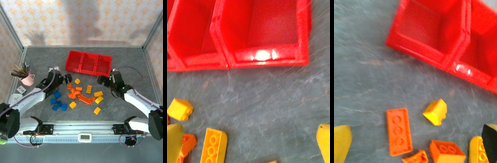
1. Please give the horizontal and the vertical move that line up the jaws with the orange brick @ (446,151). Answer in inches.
right 1.9; down 4.4
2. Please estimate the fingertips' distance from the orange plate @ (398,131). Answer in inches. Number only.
4.6
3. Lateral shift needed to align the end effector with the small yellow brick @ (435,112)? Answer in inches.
right 1.3
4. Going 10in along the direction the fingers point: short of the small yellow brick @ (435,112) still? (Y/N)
N
